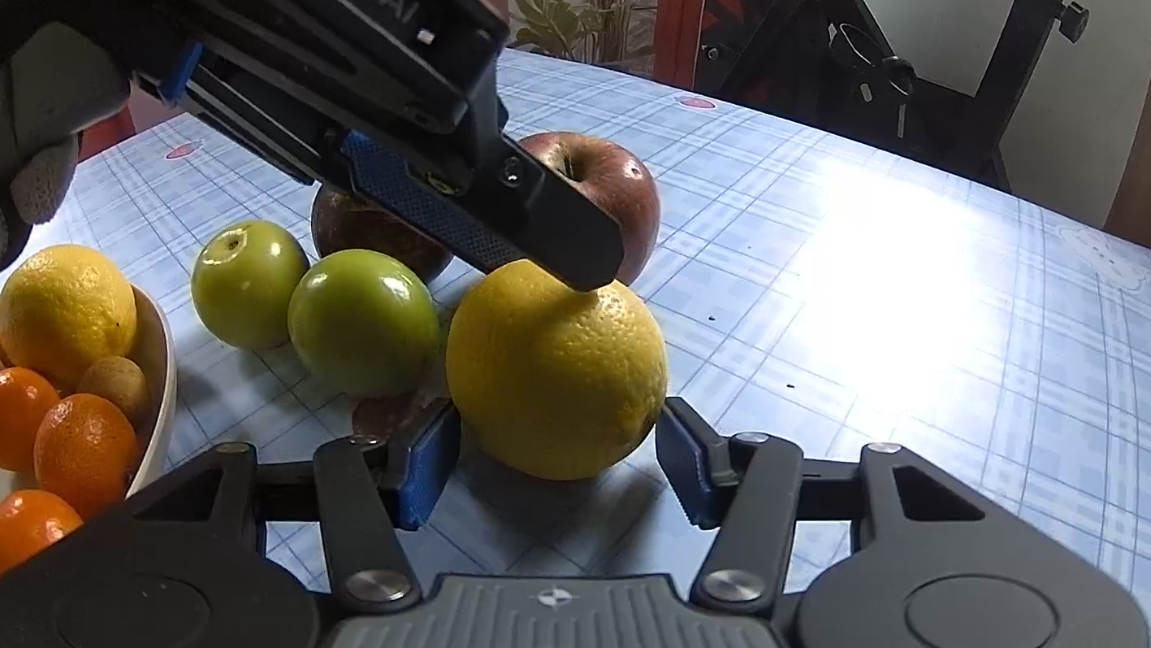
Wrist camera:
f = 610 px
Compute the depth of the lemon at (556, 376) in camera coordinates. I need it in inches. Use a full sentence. Looking through the camera, the lemon at (556, 376) is about 4.8 inches away.
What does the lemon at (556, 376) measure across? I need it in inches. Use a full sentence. Measured across, the lemon at (556, 376) comes to 1.9 inches.
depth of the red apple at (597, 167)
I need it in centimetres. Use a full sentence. The depth of the red apple at (597, 167) is 20.1 centimetres.
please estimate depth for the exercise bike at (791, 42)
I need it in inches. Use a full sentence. The camera sees the exercise bike at (791, 42) at a depth of 39.3 inches.
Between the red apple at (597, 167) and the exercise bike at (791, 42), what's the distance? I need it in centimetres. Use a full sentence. The red apple at (597, 167) and the exercise bike at (791, 42) are 97.5 centimetres apart.
